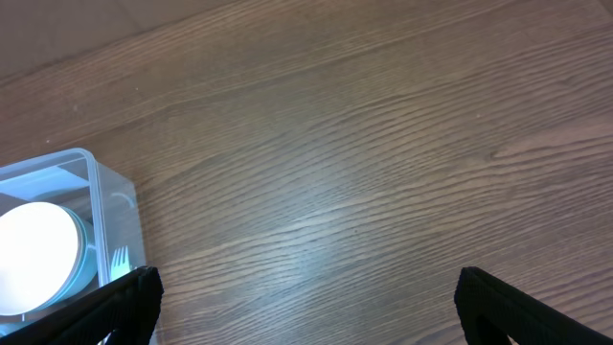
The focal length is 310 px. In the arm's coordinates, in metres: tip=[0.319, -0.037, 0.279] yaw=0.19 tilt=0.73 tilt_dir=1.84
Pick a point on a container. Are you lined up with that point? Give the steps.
Container: pixel (96, 192)
Where the gripper would land if it went straight down: (320, 272)
Gap right in the image ≈ -0.230 m
Gap up in the image ≈ 0.077 m
Image right, in the arm's axes = (cos(yaw), sin(yaw)) = (cos(0.19), sin(0.19)) = (0.982, 0.189)
Image up, in the arm's axes = (-sin(yaw), cos(yaw)) = (-0.189, 0.982)
Move = gap right × image right + gap up × image up = -0.230 × (0.982, 0.189) + 0.077 × (-0.189, 0.982) = (-0.240, 0.032) m
Goal = tip + move = (0.319, -0.037) + (-0.240, 0.032) = (0.079, -0.005) m
Length of the move = √((-0.240)² + 0.032²) = 0.242 m
Lined up (within 0.02 m)? 0.242 ≥ 0.02, so no
